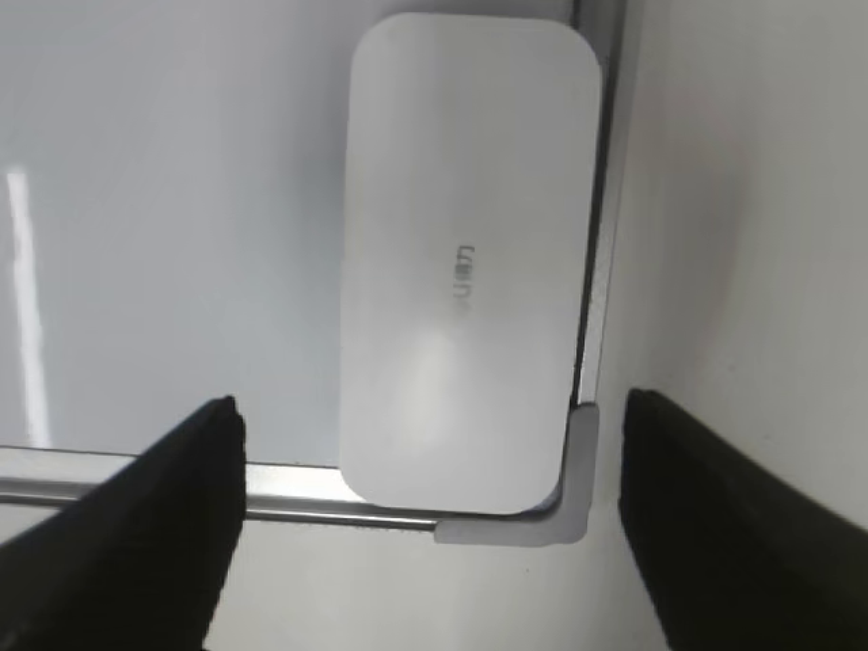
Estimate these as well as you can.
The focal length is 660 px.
How far forward must the end effector still travel before its fingertips come level with the grey corner cap at (x=559, y=525)? [millimetres] Number only.
67
Relative to my gripper, is the grey corner cap at (x=559, y=525) on the left or the right?
right
Find the gripper-frame vertical offset from the pointing axis to the grey corner cap at (x=559, y=525). [millimetres] Number only. Use signs: + is down.
84
